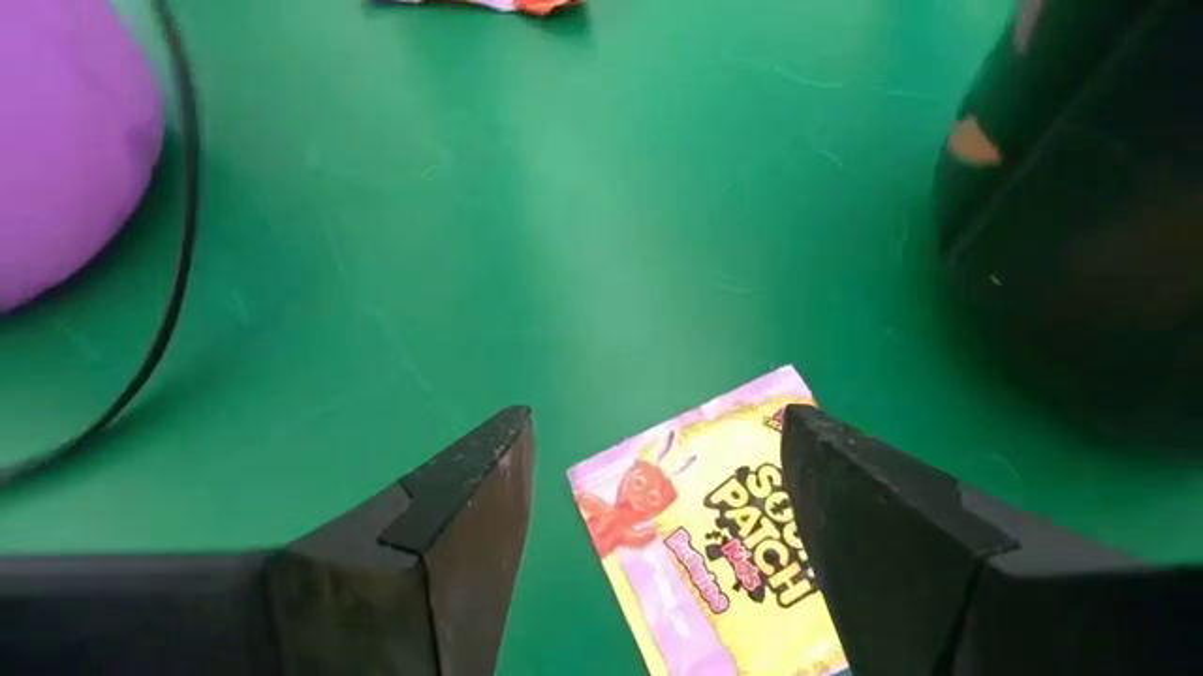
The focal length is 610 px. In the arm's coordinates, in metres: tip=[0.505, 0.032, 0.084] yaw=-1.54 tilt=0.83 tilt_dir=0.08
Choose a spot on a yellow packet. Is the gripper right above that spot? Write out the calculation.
Yellow packet: pixel (713, 532)
Going straight down, the gripper lands at: (650, 520)
Error right in the picture ≈ 0.018 m
Error up in the picture ≈ -0.004 m
Picture right, in the arm's axes = (cos(yaw), sin(yaw)) = (cos(-1.54), sin(-1.54)) = (0.031, -1.000)
Picture up, in the arm's axes = (-sin(yaw), cos(yaw)) = (1.000, 0.031)
Move = error right × picture right + error up × picture up = 0.018 × (0.031, -1.000) + (-0.004) × (1.000, 0.031) = (-0.003, -0.018) m
New position = tip + move = (0.505, 0.032) + (-0.003, -0.018) = (0.502, 0.014) m
Distance to move = √((-0.003)² + (-0.018)²) = 0.018 m
Lined up (within 0.02 m)? 0.018 < 0.02, so yes
